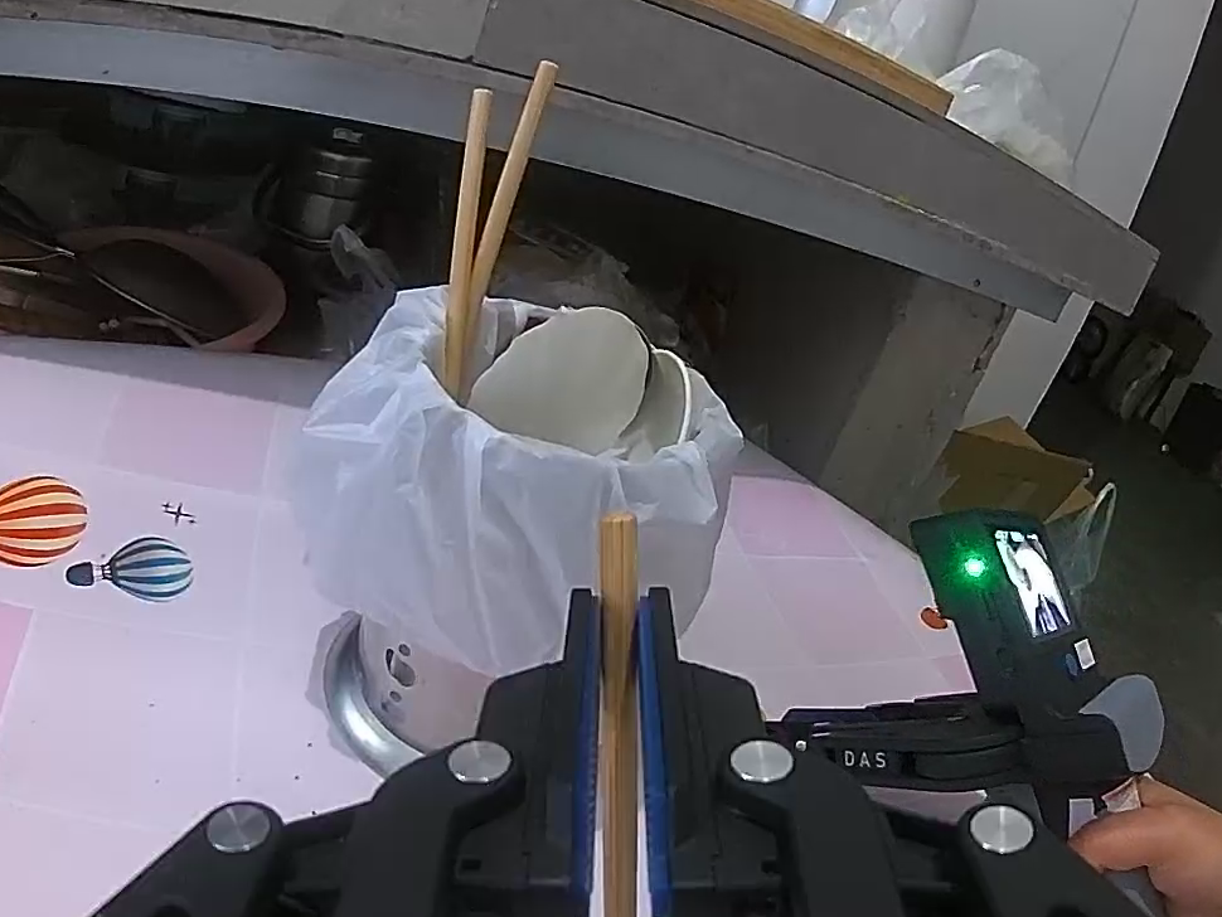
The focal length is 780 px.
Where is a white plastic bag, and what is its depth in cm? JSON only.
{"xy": [450, 528], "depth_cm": 21.0}
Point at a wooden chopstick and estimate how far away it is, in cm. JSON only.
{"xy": [617, 528], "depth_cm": 13.6}
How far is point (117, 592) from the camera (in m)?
0.289
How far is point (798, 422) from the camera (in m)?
0.689
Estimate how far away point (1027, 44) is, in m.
1.035
